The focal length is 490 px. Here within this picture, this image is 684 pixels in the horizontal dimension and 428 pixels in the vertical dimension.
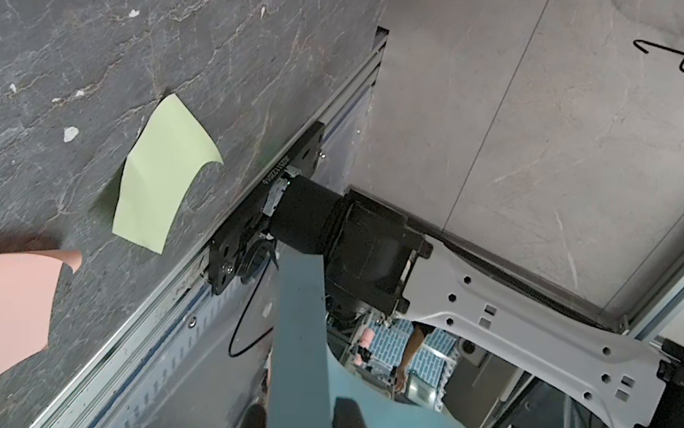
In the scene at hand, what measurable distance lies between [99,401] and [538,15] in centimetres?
58.4

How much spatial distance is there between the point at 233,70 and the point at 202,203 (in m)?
0.095

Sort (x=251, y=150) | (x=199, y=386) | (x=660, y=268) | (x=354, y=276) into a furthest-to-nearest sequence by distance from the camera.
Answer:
1. (x=660, y=268)
2. (x=199, y=386)
3. (x=354, y=276)
4. (x=251, y=150)

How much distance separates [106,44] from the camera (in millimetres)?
190

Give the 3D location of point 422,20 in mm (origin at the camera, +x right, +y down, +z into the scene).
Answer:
(106, -245, 647)

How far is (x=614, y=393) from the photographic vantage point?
385 millimetres

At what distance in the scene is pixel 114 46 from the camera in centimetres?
19.5

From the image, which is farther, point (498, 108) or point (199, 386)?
point (498, 108)

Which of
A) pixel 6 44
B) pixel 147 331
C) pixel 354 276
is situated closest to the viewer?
pixel 6 44

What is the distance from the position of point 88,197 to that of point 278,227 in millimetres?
231

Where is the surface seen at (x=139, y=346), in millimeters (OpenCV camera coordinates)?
(-144, 86, 349)

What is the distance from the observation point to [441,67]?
675 mm

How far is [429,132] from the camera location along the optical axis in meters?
0.739

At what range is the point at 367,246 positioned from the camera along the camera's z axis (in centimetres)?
41.5

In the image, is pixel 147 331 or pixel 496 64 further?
pixel 496 64

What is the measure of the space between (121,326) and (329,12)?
11.48 inches

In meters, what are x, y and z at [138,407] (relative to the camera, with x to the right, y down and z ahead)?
(-0.159, 0.138, 0.385)

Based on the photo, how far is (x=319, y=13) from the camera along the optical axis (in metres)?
0.402

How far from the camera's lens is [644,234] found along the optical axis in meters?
0.699

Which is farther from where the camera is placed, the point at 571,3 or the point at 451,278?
the point at 571,3

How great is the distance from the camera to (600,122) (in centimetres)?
63.3

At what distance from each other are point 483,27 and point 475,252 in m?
0.349

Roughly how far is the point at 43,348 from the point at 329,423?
226 mm
